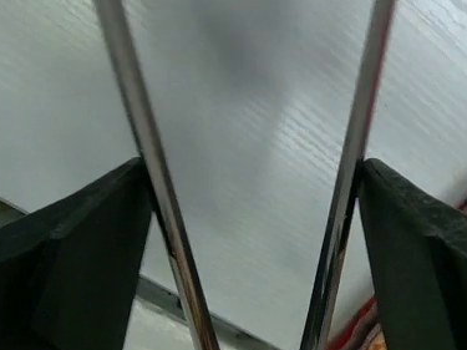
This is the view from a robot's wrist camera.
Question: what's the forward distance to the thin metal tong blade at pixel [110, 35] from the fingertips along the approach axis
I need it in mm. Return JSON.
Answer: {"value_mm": 58}

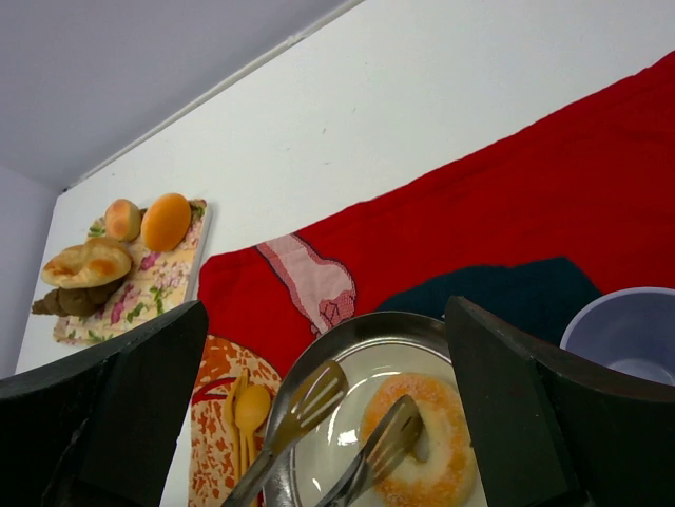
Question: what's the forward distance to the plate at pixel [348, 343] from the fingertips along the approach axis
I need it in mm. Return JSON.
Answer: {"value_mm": 92}

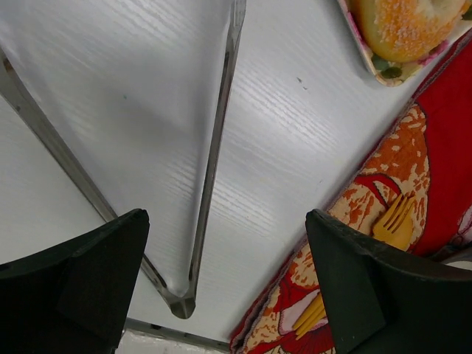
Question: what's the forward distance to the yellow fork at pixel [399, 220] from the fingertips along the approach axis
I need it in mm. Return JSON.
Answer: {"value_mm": 58}

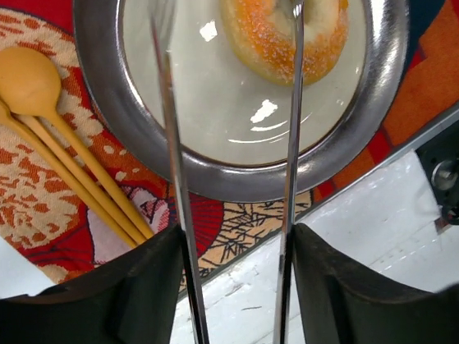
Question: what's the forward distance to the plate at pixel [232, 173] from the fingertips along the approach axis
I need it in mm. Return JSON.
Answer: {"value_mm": 77}

